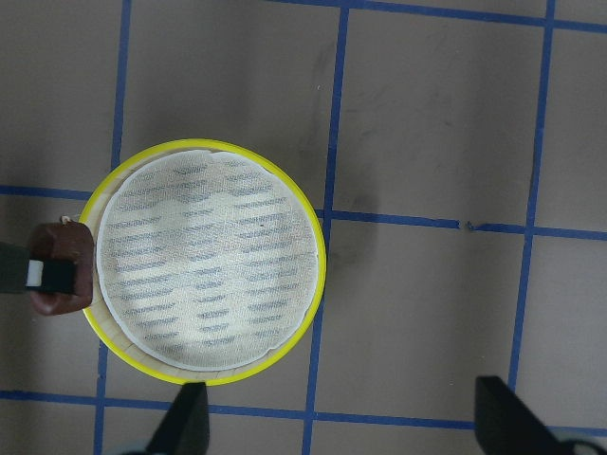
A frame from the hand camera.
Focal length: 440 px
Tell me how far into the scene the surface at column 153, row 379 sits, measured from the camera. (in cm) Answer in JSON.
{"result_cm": 51.3}
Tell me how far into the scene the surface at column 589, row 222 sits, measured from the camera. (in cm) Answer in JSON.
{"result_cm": 51.8}
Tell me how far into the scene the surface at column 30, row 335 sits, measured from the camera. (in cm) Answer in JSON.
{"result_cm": 50.5}
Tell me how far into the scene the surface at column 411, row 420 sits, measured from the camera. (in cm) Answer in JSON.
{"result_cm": 52.6}
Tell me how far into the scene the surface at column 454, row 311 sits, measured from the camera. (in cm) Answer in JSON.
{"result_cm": 52.0}
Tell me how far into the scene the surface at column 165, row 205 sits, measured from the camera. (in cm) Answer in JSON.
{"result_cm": 41.7}
